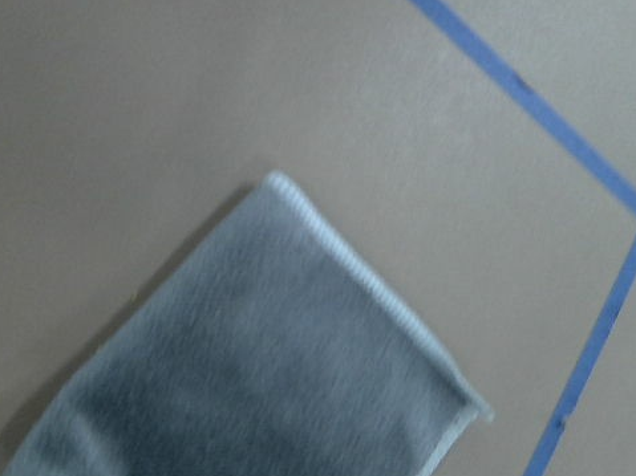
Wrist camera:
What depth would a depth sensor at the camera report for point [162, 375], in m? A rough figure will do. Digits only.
0.20
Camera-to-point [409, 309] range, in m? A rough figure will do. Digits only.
0.24
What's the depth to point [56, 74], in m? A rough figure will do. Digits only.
0.20
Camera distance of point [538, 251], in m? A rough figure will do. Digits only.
0.27
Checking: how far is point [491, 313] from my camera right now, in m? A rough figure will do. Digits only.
0.26
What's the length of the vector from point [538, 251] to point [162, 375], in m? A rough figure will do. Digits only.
0.17
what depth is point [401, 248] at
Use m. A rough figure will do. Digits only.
0.24
